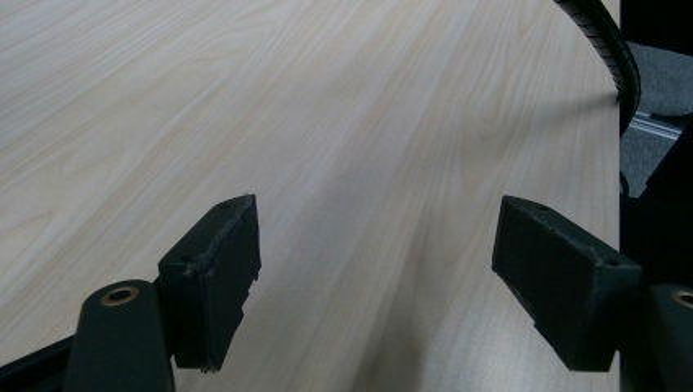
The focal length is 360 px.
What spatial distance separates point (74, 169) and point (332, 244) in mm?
134

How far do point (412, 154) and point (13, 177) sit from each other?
7.71 inches

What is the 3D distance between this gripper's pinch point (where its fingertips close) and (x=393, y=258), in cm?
4.4

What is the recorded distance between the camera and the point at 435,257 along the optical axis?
0.501ft

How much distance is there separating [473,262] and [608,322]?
0.272 feet

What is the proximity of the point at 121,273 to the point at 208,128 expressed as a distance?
3.37 inches

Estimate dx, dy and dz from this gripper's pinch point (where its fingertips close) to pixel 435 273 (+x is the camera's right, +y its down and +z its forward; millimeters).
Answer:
(28, 25, 35)

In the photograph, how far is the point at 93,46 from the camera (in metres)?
0.23

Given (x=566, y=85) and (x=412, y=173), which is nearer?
(x=412, y=173)

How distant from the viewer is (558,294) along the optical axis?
0.252 feet

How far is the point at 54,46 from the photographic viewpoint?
0.23 meters

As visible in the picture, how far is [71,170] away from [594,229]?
0.25m

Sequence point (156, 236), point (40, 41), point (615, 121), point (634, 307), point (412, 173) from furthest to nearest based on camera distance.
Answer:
point (40, 41)
point (615, 121)
point (412, 173)
point (156, 236)
point (634, 307)

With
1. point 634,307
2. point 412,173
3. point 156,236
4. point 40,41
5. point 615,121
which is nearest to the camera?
point 634,307

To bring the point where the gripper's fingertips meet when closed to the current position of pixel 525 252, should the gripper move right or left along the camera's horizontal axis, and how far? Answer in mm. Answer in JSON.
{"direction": "right", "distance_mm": 35}

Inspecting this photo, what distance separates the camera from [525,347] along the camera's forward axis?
5.22 inches

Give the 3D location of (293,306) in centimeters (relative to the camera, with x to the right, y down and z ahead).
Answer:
(-2.1, 4.3, 13.9)

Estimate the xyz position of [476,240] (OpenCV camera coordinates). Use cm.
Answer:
(5.8, 2.0, 15.8)

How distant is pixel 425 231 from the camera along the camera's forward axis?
16.0cm

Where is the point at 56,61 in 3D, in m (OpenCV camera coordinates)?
(-0.183, -0.085, 0.222)

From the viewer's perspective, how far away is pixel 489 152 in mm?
189

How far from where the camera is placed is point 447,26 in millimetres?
260

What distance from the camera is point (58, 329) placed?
131mm

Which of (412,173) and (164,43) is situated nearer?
(412,173)

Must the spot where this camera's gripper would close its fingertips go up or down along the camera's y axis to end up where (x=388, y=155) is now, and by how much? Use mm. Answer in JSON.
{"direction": "up", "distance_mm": 28}

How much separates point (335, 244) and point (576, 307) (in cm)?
9.8

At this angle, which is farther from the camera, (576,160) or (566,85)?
(566,85)
